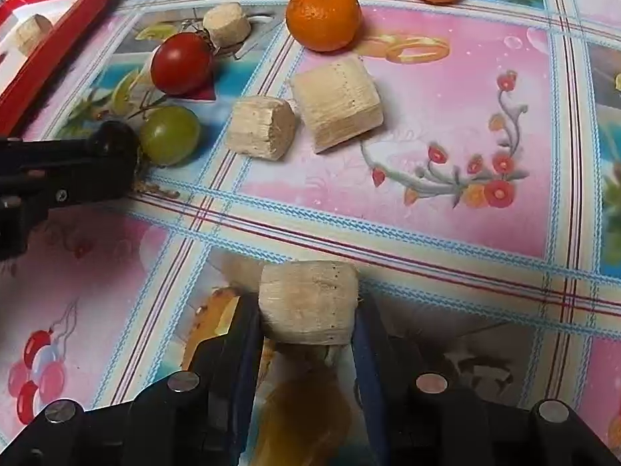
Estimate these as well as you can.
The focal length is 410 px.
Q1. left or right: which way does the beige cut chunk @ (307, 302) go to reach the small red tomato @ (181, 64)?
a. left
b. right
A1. a. left

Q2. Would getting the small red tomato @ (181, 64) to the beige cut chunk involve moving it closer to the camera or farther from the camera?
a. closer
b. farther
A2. a. closer

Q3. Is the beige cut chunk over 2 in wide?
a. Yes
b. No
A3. b. No

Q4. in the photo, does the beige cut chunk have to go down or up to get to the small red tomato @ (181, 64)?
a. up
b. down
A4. a. up

